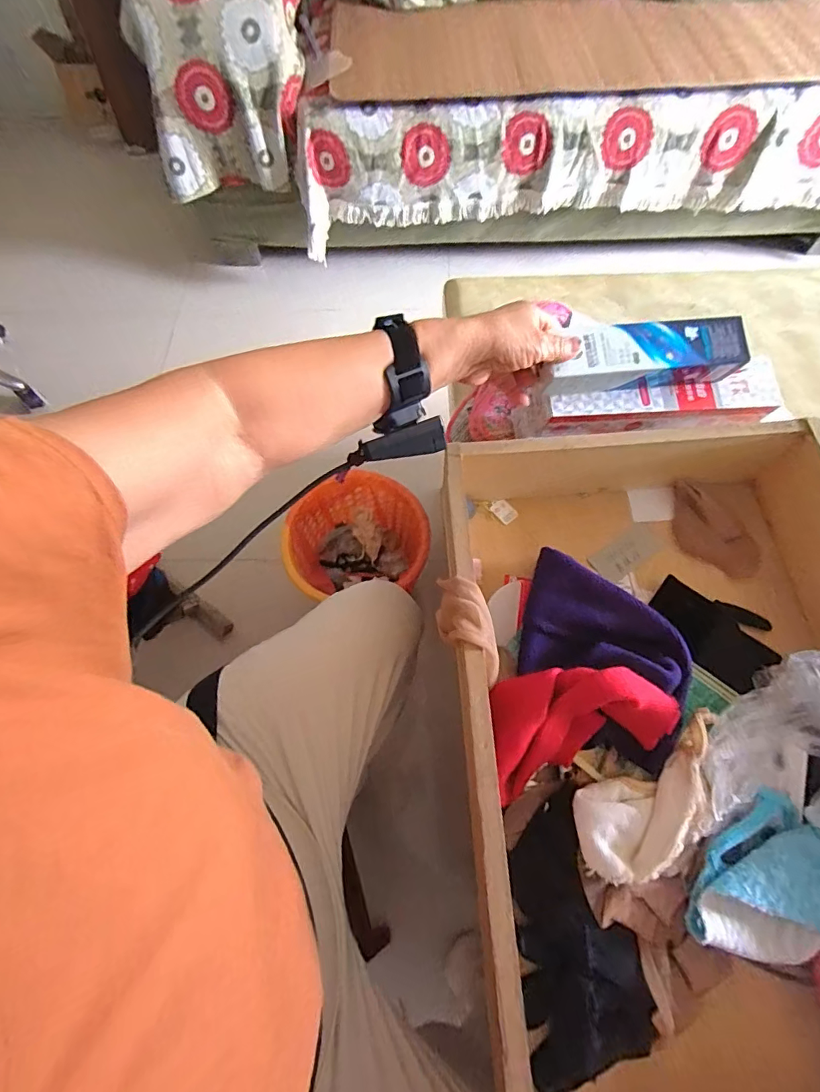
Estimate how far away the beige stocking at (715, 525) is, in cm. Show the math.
Endpoints: (673, 508), (760, 555)
Real size ~ 10.5 cm
Apparent size = sqrt((760 - 673)**2 + (555 - 508)**2) = 99 px
Focal length ~ 480 px
Depth = focal length * real size / apparent size = 480 * 10.5 / 99 = 50.9 cm
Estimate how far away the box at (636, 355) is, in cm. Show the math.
Endpoints: (549, 369), (747, 363)
Real size ~ 18.7 cm
Apparent size = sqrt((747 - 549)**2 + (369 - 363)**2) = 198 px
Depth = focal length * real size / apparent size = 480 * 18.7 / 198 = 45.3 cm
